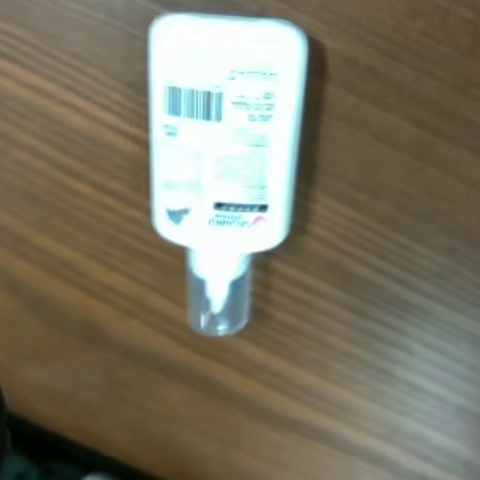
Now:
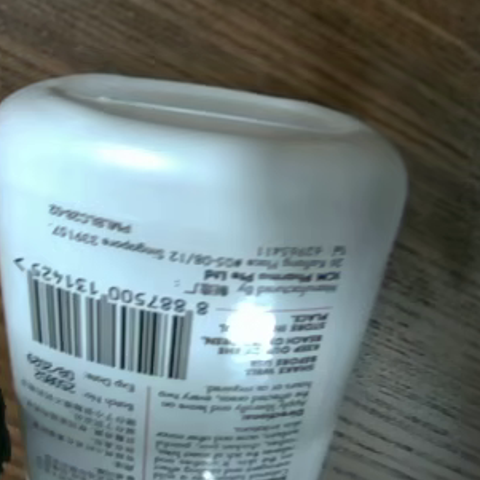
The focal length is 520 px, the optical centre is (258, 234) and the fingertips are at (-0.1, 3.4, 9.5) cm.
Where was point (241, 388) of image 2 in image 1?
[245, 128]
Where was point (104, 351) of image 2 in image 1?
[190, 112]
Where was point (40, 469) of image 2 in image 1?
[162, 190]
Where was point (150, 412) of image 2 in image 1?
[209, 142]
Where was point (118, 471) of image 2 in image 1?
[196, 180]
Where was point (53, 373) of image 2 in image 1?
[169, 130]
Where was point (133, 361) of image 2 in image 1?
[201, 114]
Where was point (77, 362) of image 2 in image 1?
[179, 119]
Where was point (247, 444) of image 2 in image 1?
[250, 161]
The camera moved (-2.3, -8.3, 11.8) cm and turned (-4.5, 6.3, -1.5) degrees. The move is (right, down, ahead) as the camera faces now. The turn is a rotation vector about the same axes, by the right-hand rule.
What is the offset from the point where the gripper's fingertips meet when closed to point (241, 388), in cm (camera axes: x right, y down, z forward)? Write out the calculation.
Same point in image 1: (245, 128)
Lens distortion: small
With the camera's turn undone = (245, 128) rotated by (4.5, -6.3, 1.5) degrees = (190, 82)
Disparity in y = 82 − 388 = -306 px
Pixels from centre = 82 − 234 = -152 px
Depth = (focal length × move down − pixels from centre × move ahead) ÷ disparity = (520 × (-8.3) − (-152) × 11.8) ÷ (-306) = (-4316 − (-1793.6)) ÷ (-306) = -2522.4 ÷ (-306) = 8.2 cm
Right of the camera = (x − centre x) × depth ÷ focal length = (241 − 258) × 8.2 ÷ 520 = -0.3 cm
Down from the camera = (y − centre y) × depth ÷ focal length = (388 − 234) × 8.2 ÷ 520 = 2.4 cm
Offset = (right, down, depth) − fingertips = (-0.3, 2.4, 8.2) − (-0.1, 3.4, 9.5) = (-0.2, -1.0, -1.3) cm
If I closed now, would that point be between the fingertips? maybe
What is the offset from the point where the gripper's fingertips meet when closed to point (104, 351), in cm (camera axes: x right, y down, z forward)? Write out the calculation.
Same point in image 1: (190, 112)
Lens distortion: small
With the camera's turn undone = (190, 112) rotated by (4.5, -6.3, 1.5) degrees = (132, 62)
Disparity in y = 62 − 351 = -289 px
Pixels from centre = 62 − 234 = -172 px
Depth = (focal length × move down − pixels from centre × move ahead) ÷ disparity = (520 × (-8.3) − (-172) × 11.8) ÷ (-289) = (-4316 − (-2029.6)) ÷ (-289) = -2286.4 ÷ (-289) = 7.9 cm
Right of the camera = (x − centre x) × depth ÷ focal length = (104 − 258) × 7.9 ÷ 520 = -2.3 cm
Down from the camera = (y − centre y) × depth ÷ focal length = (351 − 234) × 7.9 ÷ 520 = 1.8 cm
Offset = (right, down, depth) − fingertips = (-2.3, 1.8, 7.9) − (-0.1, 3.4, 9.5) = (-2.2, -1.6, -1.6) cm
If I closed now, would that point be between the fingertips? no
